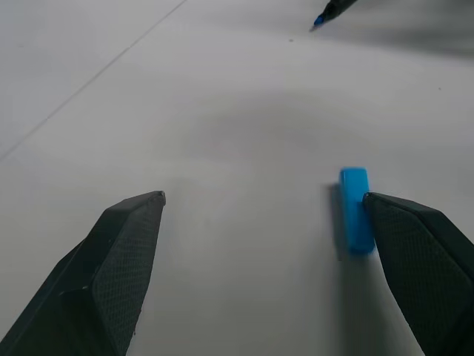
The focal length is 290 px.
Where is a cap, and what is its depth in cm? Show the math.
Pixel: (355, 210)
Edge pixels: (352, 167), (361, 255)
Size in pixels = √((361 - 352)² + (255 - 167)²) = 88 px
Actual size ≈ 3.4 cm
Distance from the camera = focal length · actual size / size in pixels = 290 · 3.4 / 88 = 11.2 cm
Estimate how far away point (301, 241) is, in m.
0.109
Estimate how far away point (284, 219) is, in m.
0.115
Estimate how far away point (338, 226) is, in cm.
11.0
